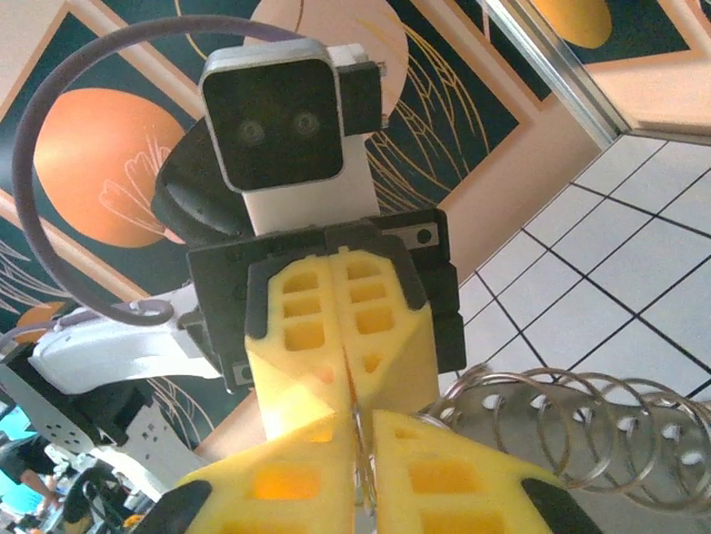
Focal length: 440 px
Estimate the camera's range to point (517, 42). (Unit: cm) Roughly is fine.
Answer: 66cm
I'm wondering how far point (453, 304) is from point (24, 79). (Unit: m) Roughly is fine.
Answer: 0.79m
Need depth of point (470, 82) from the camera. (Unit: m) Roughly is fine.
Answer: 0.68m
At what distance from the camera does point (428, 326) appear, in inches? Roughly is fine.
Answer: 5in
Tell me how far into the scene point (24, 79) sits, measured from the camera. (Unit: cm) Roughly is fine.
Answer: 66cm
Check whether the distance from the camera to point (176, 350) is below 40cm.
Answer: yes
